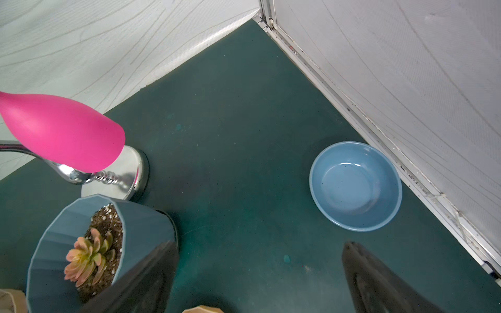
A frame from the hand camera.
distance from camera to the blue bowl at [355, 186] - 28.3 cm
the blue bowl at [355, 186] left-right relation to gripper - Right
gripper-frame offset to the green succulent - Left by 21.8 cm, down by 12.5 cm, forward by 8.6 cm
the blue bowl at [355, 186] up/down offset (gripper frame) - Down by 8.2 cm
